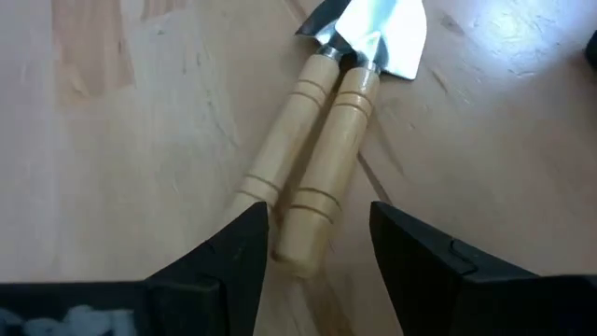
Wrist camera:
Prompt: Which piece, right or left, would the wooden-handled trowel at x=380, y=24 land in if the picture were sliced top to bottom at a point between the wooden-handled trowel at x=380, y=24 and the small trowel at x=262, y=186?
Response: right

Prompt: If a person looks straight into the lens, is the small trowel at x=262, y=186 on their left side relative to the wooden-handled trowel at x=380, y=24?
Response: no

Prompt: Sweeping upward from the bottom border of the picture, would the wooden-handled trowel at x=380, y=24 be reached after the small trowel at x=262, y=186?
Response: yes

